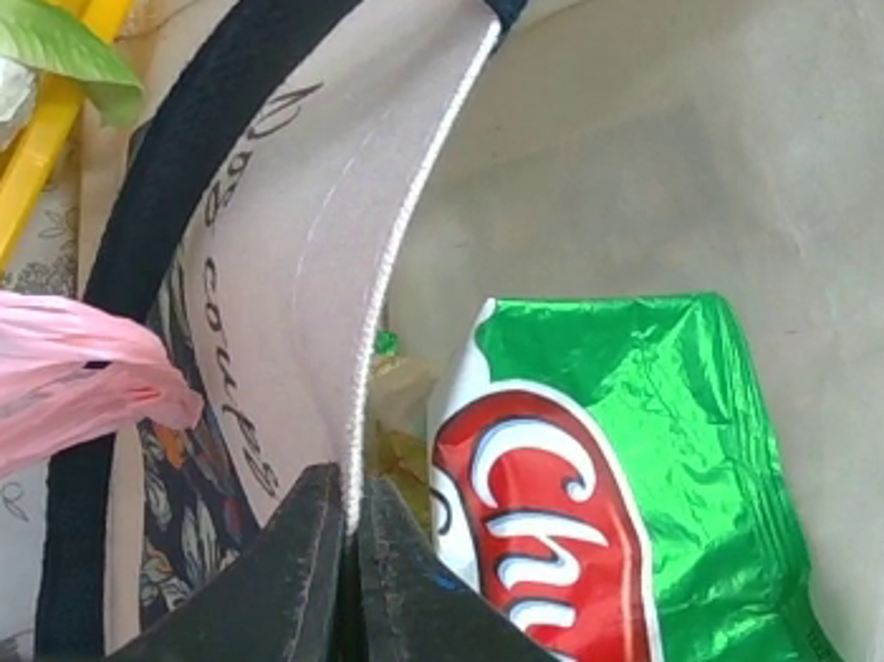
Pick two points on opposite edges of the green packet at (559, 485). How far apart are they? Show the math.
Actual size ≈ 10.4 cm
Endpoints: (430, 489), (784, 479)
Apparent size = √((784 − 430)² + (489 − 479)²) = 354 px
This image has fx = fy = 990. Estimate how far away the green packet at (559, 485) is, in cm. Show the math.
Depth = focal length × actual size ÷ apparent size = 990 × 10.4 ÷ 354 = 29.1 cm
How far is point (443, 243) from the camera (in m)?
0.373
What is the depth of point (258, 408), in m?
0.163
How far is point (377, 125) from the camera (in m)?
0.148
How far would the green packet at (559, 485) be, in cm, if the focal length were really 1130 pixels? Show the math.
Depth = focal length × actual size ÷ apparent size = 1130 × 10.4 ÷ 354 = 33.2 cm
